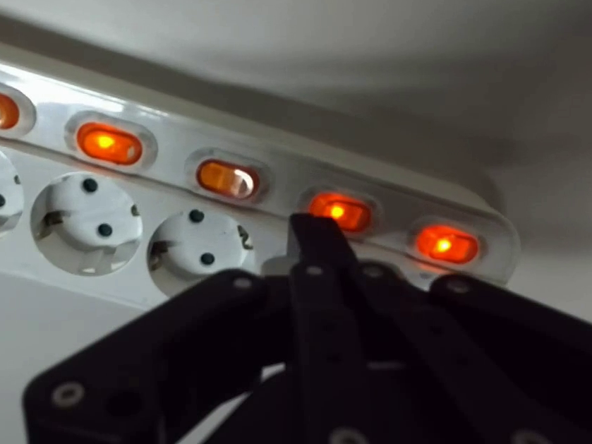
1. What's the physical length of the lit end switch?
1.0 inches
